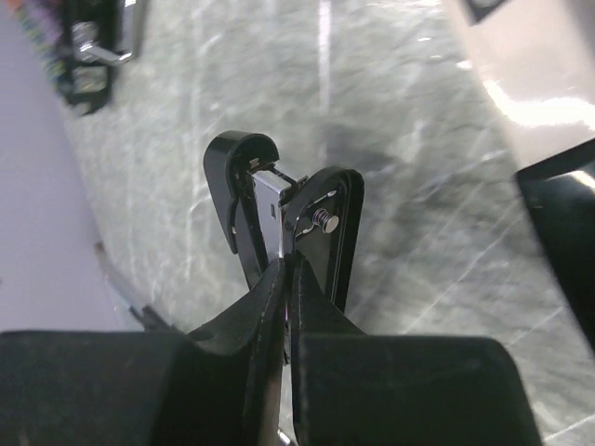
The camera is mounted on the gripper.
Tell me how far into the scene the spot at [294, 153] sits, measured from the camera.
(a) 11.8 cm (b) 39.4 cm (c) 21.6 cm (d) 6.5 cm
c
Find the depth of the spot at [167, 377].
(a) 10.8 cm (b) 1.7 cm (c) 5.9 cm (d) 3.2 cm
d
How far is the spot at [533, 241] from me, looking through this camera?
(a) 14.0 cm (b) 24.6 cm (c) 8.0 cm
a
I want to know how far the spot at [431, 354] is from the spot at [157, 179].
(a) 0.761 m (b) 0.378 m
b
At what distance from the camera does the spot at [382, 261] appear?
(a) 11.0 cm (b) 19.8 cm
b
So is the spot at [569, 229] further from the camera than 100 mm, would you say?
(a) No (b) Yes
a
